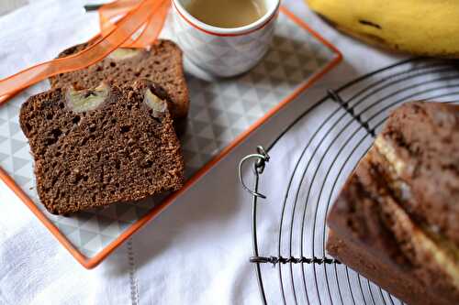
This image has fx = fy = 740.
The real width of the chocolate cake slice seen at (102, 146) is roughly 90 millimeters.
